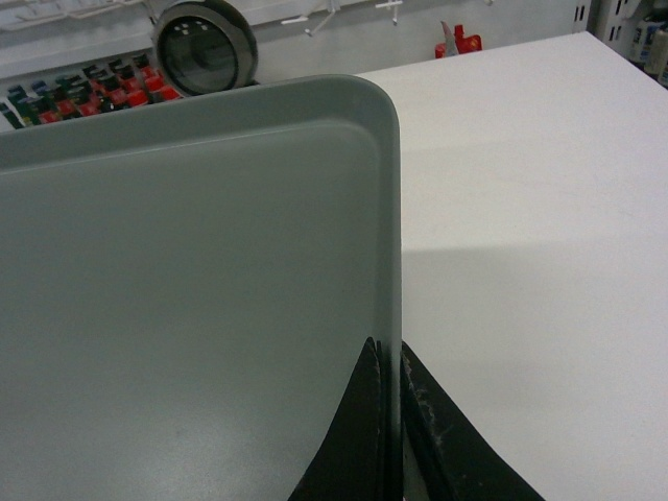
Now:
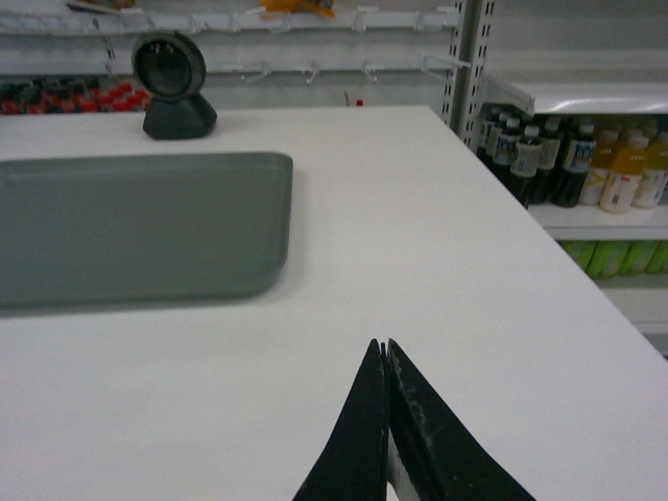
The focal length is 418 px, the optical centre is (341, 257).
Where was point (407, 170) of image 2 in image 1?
[608, 185]
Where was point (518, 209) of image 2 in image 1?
out of view
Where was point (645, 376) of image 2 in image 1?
out of view
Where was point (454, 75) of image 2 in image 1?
out of view
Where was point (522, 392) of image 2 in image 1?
out of view
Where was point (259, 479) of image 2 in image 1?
out of view
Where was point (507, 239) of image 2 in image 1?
out of view
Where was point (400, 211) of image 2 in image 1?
[636, 304]
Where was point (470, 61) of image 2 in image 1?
out of view
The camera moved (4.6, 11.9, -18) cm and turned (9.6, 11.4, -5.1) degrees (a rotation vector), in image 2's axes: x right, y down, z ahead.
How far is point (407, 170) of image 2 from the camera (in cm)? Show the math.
Match in image 1: (608, 185)
Lens distortion: small
Without the rotation = (608, 185) rotated by (-9.6, -11.4, 5.1) degrees = (503, 277)
Disparity in y = 277 − 170 = 107 px
Pixels from centre = 277 − 257 = 20 px
Depth = (focal length × move down − pixels from centre × move ahead) ÷ disparity = (418 × 11.9 − 20 × (-18)) ÷ 107 = (4974.2 − (-360)) ÷ 107 = 5334.2 ÷ 107 = 49.9 cm
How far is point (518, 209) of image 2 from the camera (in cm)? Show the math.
Match in image 1: out of view, so can't triangulate
Estimated depth ≈ 41.2 cm
